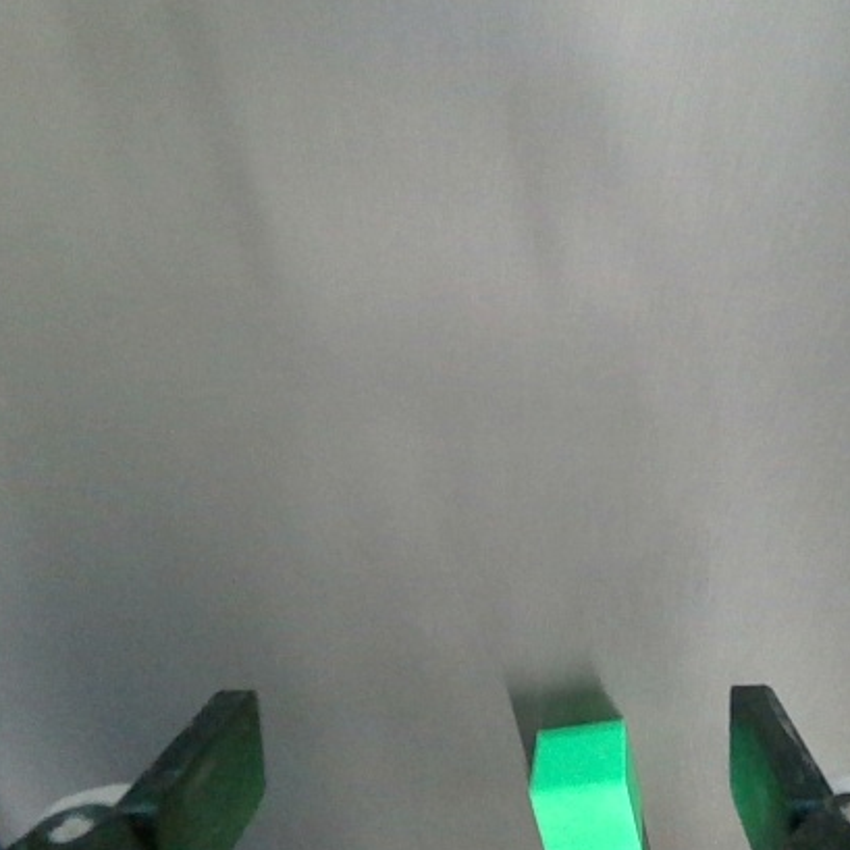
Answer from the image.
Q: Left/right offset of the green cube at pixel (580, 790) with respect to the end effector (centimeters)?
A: right by 2.1cm
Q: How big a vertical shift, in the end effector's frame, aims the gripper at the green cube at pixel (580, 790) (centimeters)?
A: down by 6.6cm
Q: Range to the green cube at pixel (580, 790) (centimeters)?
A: approx. 27.1cm
